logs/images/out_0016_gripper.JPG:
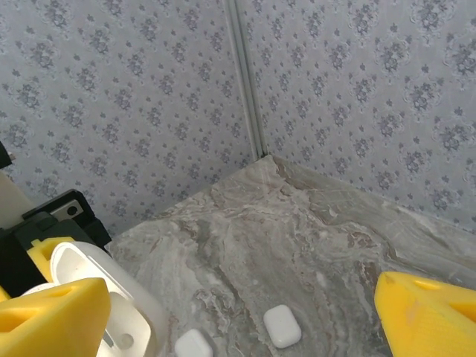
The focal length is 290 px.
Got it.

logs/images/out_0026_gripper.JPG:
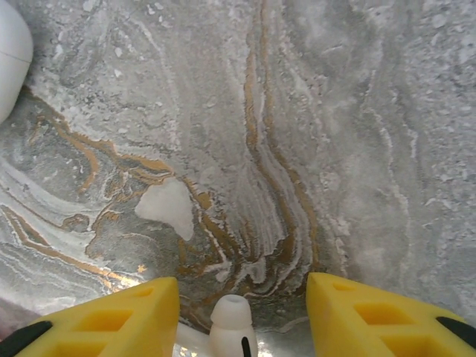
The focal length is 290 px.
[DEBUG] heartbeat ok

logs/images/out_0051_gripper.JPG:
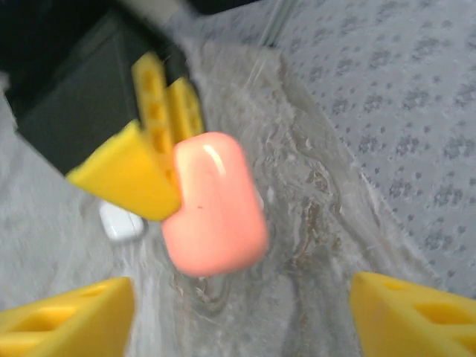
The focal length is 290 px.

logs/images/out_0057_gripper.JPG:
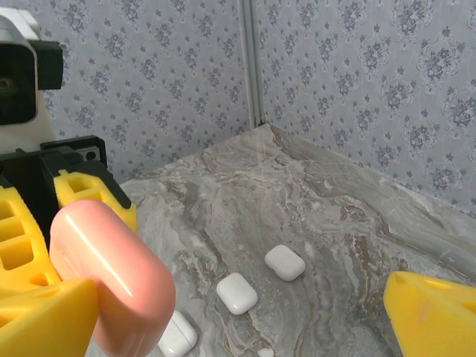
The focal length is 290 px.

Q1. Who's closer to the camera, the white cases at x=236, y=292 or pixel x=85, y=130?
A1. The white cases at x=236, y=292 is nearer.

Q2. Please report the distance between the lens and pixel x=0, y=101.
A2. Maybe 12.6 cm.

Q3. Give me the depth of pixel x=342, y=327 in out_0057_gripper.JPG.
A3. Close to 36.8 cm.

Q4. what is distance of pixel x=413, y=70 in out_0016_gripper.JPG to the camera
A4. It's roughly 49.0 cm from the lens.

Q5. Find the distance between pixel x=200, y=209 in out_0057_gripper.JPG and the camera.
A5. Looks like 59.2 cm.

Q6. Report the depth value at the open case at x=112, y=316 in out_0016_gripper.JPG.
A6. The camera is 9.9 cm from the open case at x=112, y=316 in out_0016_gripper.JPG.

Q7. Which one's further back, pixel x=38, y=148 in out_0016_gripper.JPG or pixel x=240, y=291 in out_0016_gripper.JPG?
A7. Pixel x=38, y=148 in out_0016_gripper.JPG is deeper.

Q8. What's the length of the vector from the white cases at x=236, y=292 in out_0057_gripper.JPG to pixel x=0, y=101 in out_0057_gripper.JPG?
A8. Best guess: 35.6 cm.

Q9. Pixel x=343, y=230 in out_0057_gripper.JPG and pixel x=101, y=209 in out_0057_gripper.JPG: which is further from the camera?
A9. Probably pixel x=343, y=230 in out_0057_gripper.JPG.

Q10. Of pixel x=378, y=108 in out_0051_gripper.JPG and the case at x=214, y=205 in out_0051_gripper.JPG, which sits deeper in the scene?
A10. I think pixel x=378, y=108 in out_0051_gripper.JPG.

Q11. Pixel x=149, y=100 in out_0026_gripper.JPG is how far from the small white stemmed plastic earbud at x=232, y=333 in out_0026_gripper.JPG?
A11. That's roughly 7.8 cm.

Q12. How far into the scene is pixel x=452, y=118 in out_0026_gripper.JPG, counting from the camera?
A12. About 8.9 cm from the camera.

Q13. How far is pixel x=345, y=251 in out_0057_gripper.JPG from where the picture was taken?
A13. I'd estimate 46.3 cm.

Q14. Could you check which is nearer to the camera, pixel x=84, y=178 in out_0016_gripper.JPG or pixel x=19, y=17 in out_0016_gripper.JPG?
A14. The nearer one is pixel x=19, y=17 in out_0016_gripper.JPG.

